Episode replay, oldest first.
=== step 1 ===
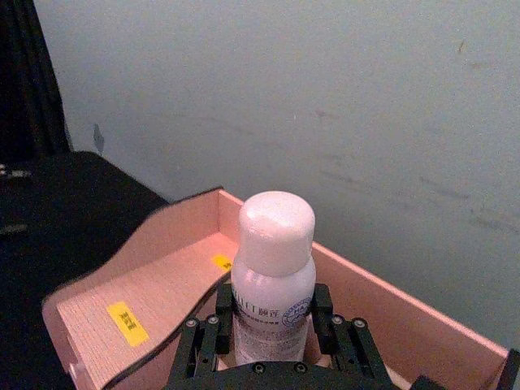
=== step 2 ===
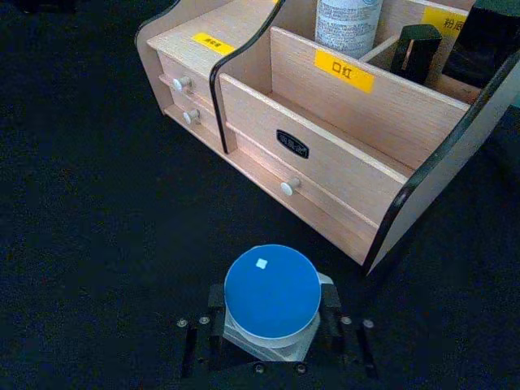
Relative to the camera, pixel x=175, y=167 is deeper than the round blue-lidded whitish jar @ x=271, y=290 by 16.3 centimeters.
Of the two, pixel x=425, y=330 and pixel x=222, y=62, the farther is pixel x=222, y=62.
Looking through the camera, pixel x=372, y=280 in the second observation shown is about 22.9 centimeters away.
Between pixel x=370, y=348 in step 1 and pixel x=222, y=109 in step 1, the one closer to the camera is pixel x=370, y=348 in step 1.
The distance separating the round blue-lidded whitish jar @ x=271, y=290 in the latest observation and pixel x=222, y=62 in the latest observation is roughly 17.6 centimeters.
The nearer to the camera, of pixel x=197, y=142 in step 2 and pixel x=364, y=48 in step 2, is pixel x=364, y=48 in step 2.
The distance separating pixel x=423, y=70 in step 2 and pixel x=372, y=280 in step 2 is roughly 14.8 centimeters.
